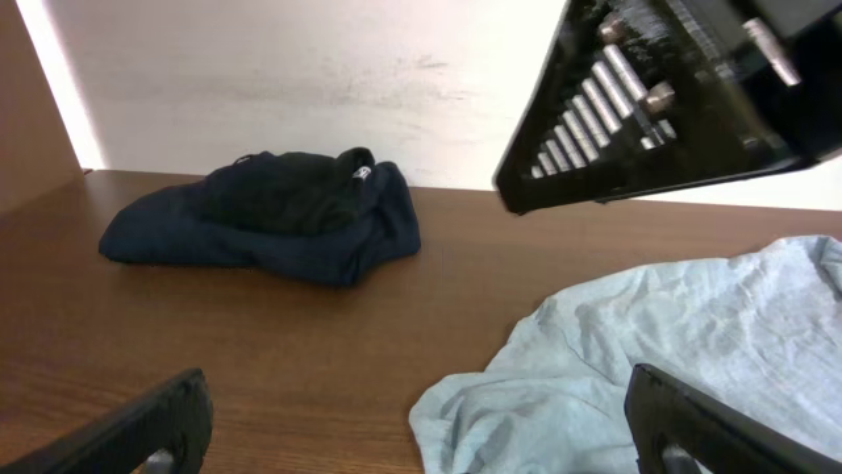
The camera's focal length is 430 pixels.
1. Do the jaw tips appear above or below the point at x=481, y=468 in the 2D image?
In the 2D image, the jaw tips are above the point at x=481, y=468.
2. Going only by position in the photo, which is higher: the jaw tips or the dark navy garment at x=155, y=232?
The dark navy garment at x=155, y=232 is higher in the photo.
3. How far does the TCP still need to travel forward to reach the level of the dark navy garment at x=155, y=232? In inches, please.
Close to 11.8 inches.
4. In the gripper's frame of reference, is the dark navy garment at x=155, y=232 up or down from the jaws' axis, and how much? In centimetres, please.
Move 10.4 centimetres down.
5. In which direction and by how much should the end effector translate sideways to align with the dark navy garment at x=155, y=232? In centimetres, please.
Roughly 25.8 centimetres to the left.
